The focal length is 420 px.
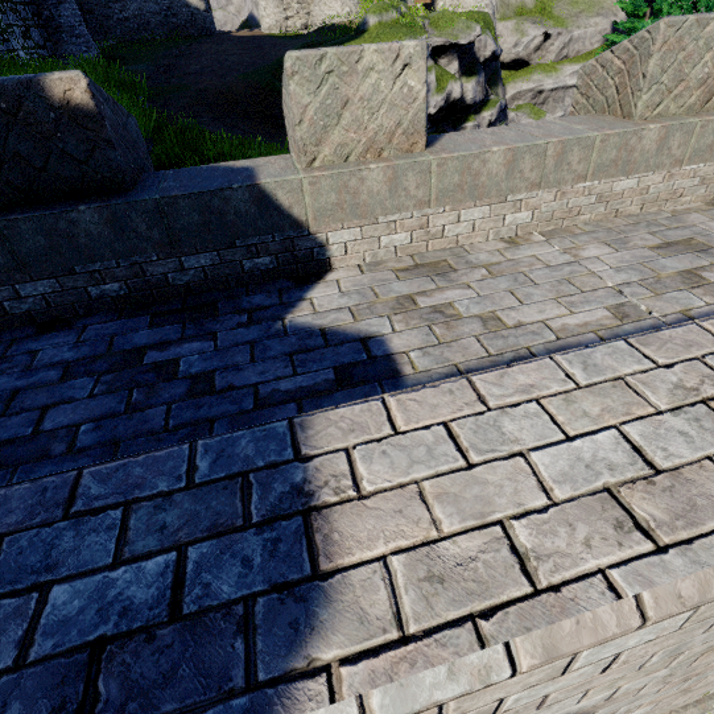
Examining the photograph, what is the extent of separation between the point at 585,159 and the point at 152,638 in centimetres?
550

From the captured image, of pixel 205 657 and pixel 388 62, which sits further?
pixel 388 62

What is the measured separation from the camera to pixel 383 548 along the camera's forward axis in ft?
4.13

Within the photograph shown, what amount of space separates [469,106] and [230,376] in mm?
26396

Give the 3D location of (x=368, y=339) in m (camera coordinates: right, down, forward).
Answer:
(0.11, -0.16, 3.69)

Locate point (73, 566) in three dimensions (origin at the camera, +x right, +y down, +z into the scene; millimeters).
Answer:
(-831, 612, 1310)

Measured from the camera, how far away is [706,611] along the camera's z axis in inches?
48.0

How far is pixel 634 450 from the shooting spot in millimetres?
1425

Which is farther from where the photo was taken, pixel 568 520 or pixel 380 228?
pixel 380 228

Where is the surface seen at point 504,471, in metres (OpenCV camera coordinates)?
(0.49, 0.38, 1.41)

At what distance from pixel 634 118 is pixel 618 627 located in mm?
5700

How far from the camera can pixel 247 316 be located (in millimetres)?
4151

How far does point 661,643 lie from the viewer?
1329mm

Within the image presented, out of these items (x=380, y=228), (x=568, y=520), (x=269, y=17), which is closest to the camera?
(x=568, y=520)

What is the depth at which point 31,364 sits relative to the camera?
12.5 feet

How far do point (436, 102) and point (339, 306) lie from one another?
20.7m

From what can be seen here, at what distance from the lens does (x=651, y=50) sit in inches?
170

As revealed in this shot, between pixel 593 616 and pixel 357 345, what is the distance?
2.72 meters

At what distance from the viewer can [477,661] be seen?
1.05m

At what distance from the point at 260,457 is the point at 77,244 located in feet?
11.8

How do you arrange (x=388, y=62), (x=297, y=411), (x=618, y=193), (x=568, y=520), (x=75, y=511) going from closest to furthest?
1. (x=568, y=520)
2. (x=75, y=511)
3. (x=297, y=411)
4. (x=388, y=62)
5. (x=618, y=193)

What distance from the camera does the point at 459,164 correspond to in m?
4.29

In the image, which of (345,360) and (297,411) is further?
(345,360)
